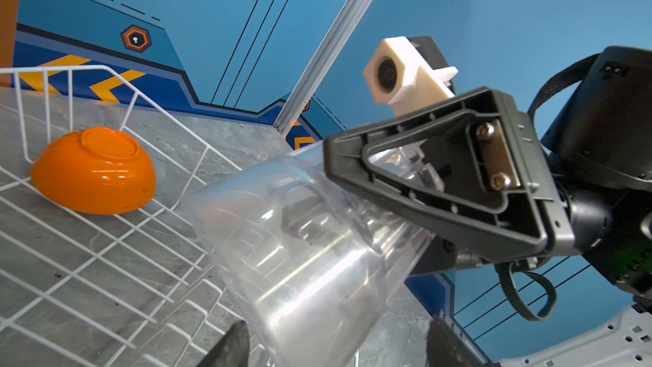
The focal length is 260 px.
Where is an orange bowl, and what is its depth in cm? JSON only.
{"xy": [94, 170], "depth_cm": 29.0}
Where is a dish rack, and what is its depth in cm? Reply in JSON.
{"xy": [107, 310], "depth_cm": 27.0}
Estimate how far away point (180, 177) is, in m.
0.452
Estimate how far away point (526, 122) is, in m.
0.113
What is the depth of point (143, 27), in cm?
45.5
